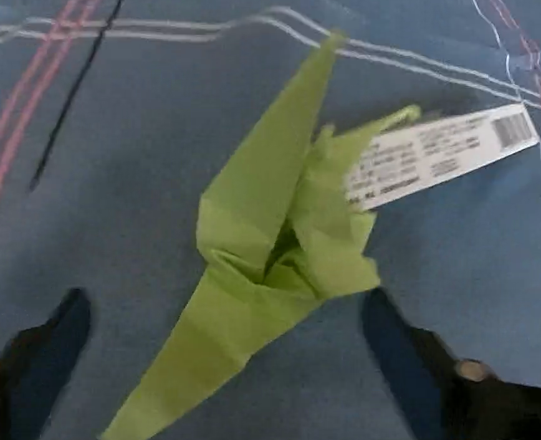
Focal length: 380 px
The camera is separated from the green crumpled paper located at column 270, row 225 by 0.106 metres.
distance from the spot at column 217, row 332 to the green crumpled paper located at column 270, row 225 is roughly 0.043 metres
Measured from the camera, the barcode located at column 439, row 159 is 0.136 metres away.
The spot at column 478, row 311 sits 0.148 metres from the camera.
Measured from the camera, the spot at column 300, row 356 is 0.131 metres away.
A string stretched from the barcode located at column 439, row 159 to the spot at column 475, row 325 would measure 0.073 metres.
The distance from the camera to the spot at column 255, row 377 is 0.126 metres.
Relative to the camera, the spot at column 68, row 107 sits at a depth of 0.163 metres.
